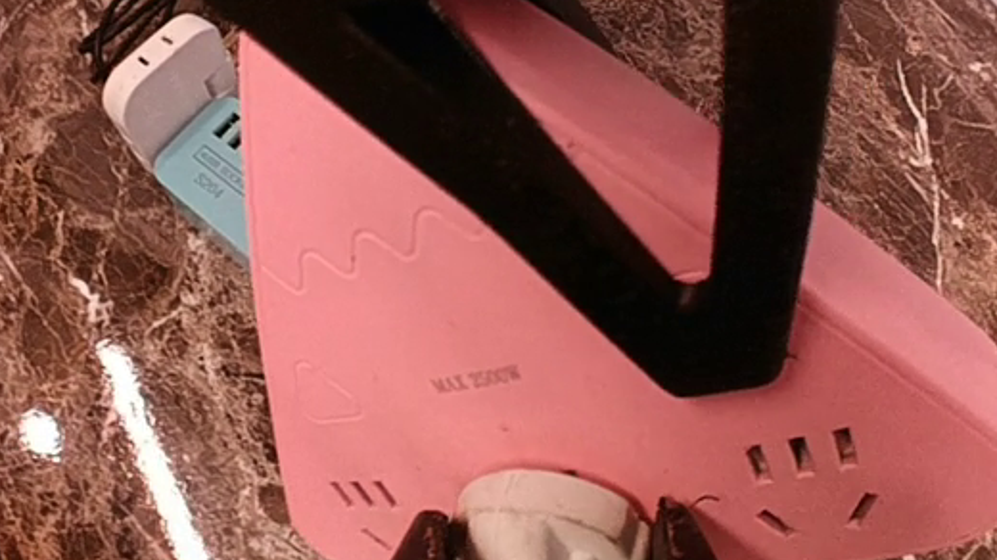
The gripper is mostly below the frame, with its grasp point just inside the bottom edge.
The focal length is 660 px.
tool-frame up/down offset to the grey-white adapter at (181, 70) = up by 38 mm
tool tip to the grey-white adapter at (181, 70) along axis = 164 mm
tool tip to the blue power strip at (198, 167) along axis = 153 mm
